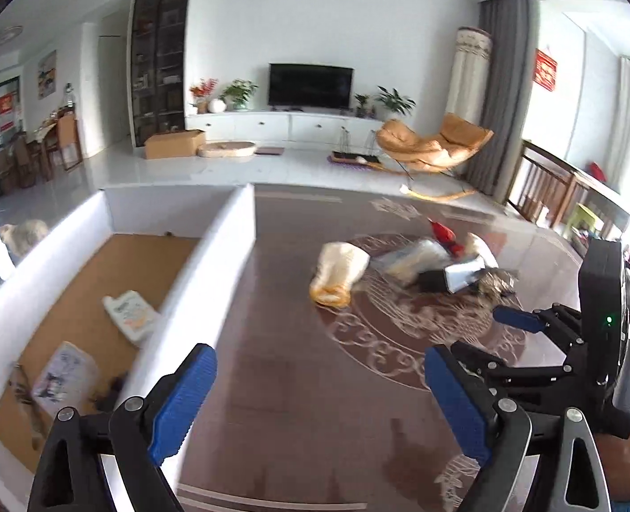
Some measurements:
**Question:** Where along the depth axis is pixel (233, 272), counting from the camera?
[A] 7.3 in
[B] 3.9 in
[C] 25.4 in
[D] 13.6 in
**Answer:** D

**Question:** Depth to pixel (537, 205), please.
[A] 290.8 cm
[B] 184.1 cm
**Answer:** B

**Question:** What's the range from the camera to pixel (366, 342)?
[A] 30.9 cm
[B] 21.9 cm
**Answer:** A

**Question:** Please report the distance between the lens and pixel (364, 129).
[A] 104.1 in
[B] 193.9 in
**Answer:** A

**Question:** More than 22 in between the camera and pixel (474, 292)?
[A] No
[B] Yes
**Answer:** A

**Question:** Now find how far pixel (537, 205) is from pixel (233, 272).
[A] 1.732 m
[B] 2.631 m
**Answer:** B

